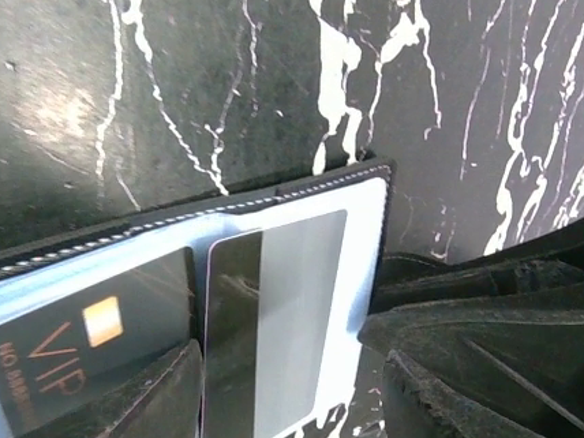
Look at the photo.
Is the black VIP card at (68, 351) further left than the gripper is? Yes
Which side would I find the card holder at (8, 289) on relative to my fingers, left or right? Left
